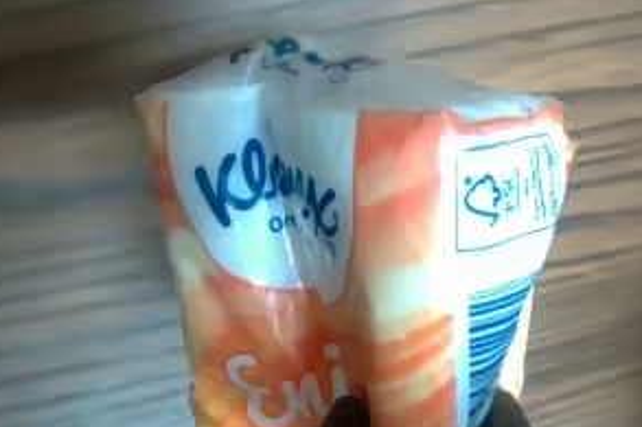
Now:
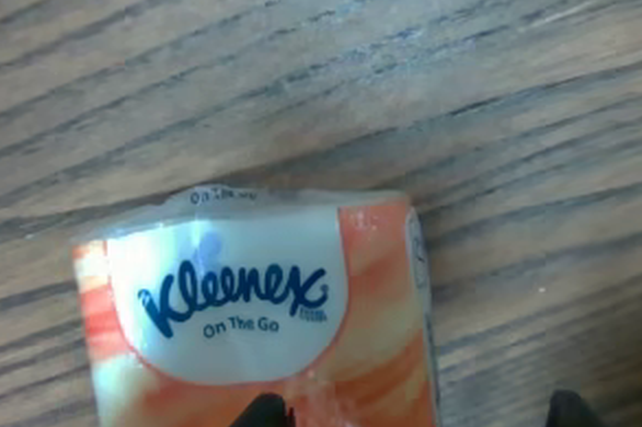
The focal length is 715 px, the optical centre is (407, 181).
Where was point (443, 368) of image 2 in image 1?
[582, 273]
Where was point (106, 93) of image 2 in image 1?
[412, 3]
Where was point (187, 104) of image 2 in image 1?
[471, 30]
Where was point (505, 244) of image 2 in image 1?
out of view
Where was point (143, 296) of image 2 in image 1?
moved
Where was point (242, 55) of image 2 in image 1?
[522, 0]
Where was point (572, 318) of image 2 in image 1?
out of view
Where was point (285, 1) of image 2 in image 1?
out of view
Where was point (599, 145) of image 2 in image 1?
out of view
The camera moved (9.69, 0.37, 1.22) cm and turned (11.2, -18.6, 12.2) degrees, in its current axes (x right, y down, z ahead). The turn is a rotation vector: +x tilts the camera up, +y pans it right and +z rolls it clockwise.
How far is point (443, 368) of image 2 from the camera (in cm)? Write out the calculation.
In image 1: (582, 273)
Lens distortion: small
Corrected for the turn = (582, 273) rotated by (-11.2, 18.6, -12.2) degrees = (911, 371)
Parallax in x = 911 - 443 = 468 px
Pixels from centre = 911 - 407 = 504 px
Depth = (focal length × move right - pixels from centre × move ahead) / parallax = (715 × 9.69 - 504 × 1.22) / 468 = (6928.35 - 614.88) / 468 = 6313.47 / 468 = 13.5 cm
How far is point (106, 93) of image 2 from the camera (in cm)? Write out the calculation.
In image 1: (412, 3)
Lens distortion: small
Corrected for the turn = (412, 3) rotated by (-11.2, 18.6, -12.2) degrees = (624, 119)
Parallax in x = 624 - 106 = 518 px
Pixels from centre = 624 - 407 = 217 px
Depth = (focal length × move right - pixels from centre × move ahead) / parallax = (715 × 9.69 - 217 × 1.22) / 518 = (6928.35 - 264.74) / 518 = 6663.61 / 518 = 12.9 cm
